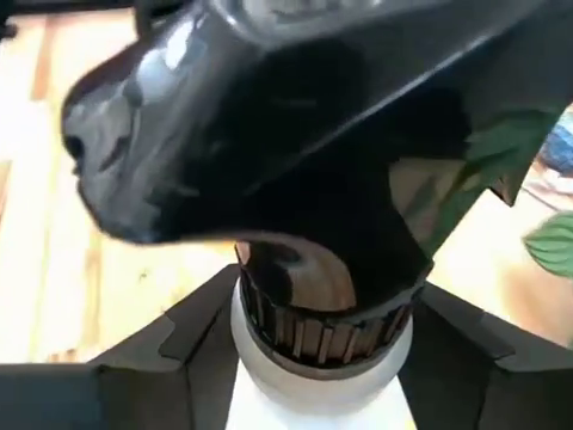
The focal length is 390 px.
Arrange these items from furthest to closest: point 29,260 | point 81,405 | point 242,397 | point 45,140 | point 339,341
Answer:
point 45,140, point 29,260, point 242,397, point 339,341, point 81,405

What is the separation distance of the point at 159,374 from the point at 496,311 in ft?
1.113

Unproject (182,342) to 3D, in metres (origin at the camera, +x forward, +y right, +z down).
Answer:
(0.061, -0.017, 0.020)

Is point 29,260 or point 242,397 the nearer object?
point 242,397

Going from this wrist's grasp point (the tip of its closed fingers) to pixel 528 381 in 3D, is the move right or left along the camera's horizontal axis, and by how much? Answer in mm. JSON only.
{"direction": "right", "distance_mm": 24}

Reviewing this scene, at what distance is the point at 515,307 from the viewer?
12.74 inches

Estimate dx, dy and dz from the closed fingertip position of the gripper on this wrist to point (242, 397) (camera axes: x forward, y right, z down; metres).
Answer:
(0.160, -0.039, 0.109)

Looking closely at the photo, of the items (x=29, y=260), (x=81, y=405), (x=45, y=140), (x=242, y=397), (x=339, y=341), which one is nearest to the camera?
(x=81, y=405)

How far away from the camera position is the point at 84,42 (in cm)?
52.2

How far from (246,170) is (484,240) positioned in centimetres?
37.1

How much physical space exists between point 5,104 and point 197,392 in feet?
1.693

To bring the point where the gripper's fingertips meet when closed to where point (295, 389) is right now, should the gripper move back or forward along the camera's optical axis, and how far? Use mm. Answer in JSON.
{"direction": "back", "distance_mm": 34}

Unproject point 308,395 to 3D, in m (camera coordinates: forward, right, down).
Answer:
(0.075, 0.004, 0.035)

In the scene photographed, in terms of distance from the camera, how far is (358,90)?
4.3 centimetres

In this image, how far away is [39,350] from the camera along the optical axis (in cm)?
28.1

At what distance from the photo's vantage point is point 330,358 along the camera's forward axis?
0.070m

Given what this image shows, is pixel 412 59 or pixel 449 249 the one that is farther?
pixel 449 249

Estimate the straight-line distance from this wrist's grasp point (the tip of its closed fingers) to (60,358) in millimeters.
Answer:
258

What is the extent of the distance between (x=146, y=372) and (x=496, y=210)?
1.347 ft

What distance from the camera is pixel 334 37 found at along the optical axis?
0.041 m

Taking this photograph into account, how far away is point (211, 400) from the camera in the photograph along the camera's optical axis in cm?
6.9

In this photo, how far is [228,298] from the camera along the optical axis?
82 millimetres

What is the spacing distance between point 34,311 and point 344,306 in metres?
0.322

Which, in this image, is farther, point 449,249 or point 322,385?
point 449,249

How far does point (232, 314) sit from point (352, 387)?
29 mm

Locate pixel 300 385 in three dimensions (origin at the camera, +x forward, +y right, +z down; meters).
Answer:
(0.075, 0.003, 0.033)

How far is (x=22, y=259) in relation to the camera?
12.76 inches
